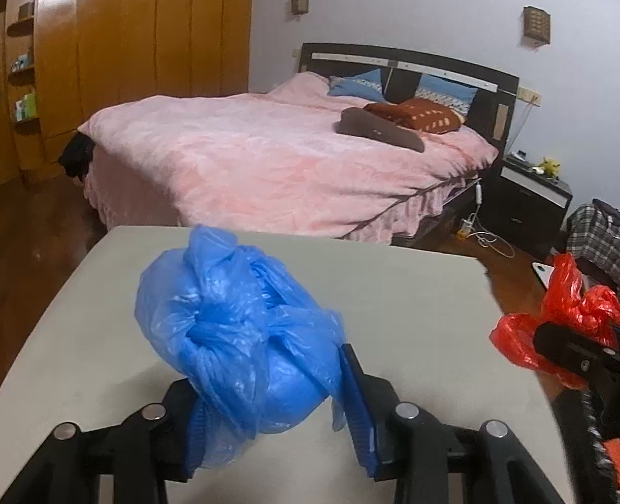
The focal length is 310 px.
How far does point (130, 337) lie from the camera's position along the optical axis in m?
0.262

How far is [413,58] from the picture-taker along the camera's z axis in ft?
6.349

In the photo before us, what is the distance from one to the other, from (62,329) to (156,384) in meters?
0.141

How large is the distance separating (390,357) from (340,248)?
18.8cm

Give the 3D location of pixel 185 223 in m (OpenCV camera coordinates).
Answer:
(-0.226, -0.055, 0.536)

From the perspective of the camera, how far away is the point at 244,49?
9.640ft

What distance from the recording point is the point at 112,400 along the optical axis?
20.2 centimetres

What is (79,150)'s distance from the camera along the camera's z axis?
1.200 meters

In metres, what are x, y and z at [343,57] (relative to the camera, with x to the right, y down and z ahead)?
(0.325, -1.672, 2.299)

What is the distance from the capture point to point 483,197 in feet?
5.605

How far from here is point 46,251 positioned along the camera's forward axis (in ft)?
3.885

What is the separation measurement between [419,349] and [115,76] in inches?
121.13

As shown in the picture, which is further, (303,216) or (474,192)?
(474,192)

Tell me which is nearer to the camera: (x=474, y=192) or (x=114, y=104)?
(x=474, y=192)

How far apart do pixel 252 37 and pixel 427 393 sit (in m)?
3.779

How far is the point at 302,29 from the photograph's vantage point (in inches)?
97.36

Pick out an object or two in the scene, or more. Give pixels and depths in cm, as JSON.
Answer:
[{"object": "table", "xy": [406, 302], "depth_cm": 35.6}]

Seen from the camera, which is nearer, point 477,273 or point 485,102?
point 477,273
